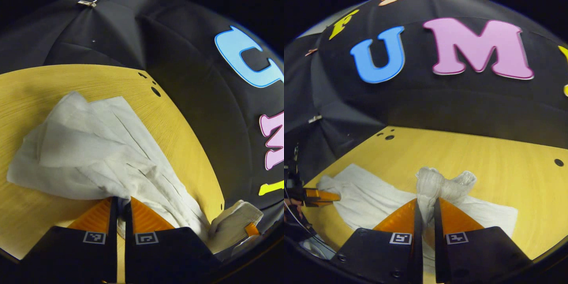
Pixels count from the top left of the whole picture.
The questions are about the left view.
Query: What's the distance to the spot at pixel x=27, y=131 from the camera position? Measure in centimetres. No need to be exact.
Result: Roughly 9 centimeters.
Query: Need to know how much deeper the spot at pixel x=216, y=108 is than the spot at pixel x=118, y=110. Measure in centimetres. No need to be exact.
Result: About 25 centimeters further away.
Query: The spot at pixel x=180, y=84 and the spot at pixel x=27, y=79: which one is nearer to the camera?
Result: The spot at pixel x=27, y=79 is the nearer one.
